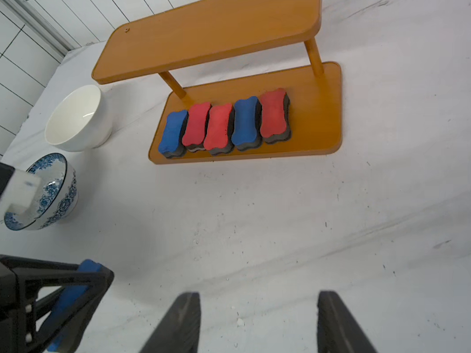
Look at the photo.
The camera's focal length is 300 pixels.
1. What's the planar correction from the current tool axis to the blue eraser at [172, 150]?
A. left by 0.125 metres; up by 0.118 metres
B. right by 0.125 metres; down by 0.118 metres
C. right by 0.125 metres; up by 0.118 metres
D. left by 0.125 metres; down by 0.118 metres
D. left by 0.125 metres; down by 0.118 metres
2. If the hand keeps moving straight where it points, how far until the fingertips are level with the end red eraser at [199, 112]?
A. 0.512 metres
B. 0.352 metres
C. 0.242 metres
B. 0.352 metres
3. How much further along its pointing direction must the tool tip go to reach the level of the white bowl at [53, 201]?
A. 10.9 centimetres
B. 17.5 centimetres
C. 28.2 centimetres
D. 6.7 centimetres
C. 28.2 centimetres
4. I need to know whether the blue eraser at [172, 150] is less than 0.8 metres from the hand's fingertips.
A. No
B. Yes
B. Yes
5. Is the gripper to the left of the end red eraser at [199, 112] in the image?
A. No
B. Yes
A. No
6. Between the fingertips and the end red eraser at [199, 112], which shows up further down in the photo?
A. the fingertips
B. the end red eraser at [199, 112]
A. the fingertips
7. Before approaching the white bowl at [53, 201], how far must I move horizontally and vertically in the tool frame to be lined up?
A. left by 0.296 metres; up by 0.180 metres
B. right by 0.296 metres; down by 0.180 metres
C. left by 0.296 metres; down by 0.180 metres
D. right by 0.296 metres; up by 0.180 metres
C. left by 0.296 metres; down by 0.180 metres
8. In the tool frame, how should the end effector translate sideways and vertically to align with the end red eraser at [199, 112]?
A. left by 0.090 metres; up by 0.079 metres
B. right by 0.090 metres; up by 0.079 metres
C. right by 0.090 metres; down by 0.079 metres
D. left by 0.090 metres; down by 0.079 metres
D. left by 0.090 metres; down by 0.079 metres
